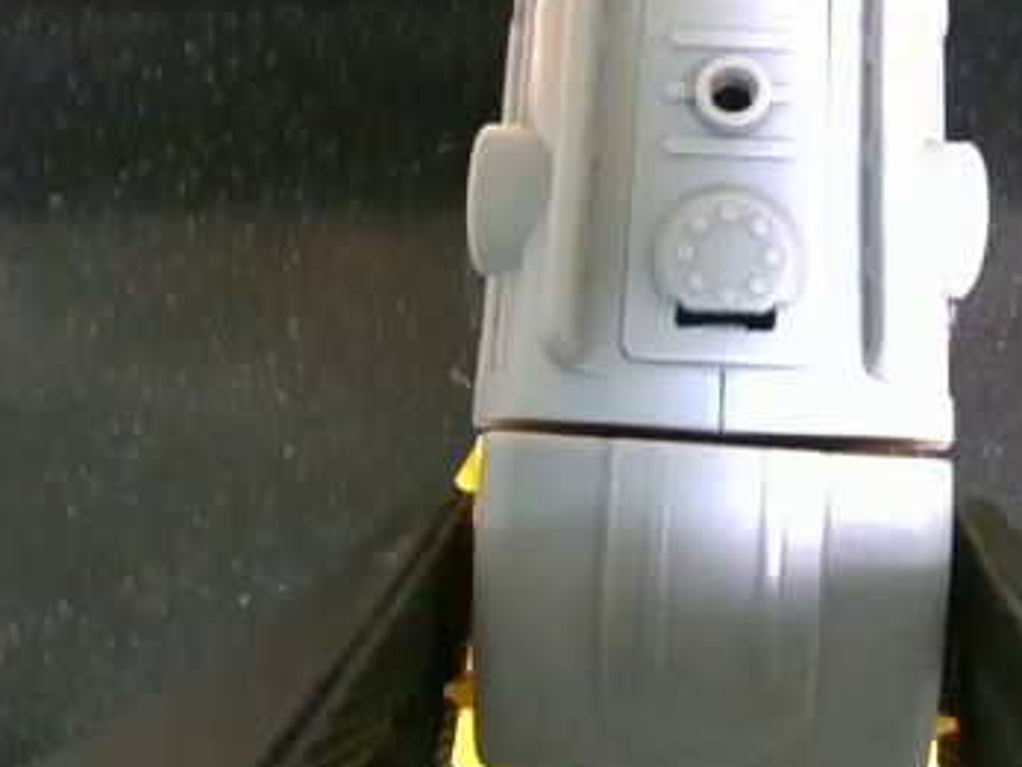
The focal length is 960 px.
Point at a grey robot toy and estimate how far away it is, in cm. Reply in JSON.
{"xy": [723, 260], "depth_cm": 8.2}
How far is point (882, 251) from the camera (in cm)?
8.3
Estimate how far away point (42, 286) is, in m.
0.24
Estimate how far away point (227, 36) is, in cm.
26.2
